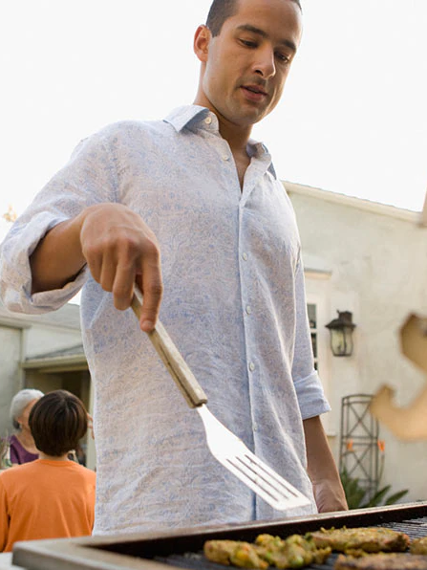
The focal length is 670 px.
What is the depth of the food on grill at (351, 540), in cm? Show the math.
Edges: (309, 540), (409, 537)
Physical size ≈ 17.6 cm
Apparent size = sqrt((409 - 309)^2 + (540 - 537)^2) = 100 px
Depth = focal length * physical size / apparent size = 670 * 17.6 / 100 = 117.9 cm
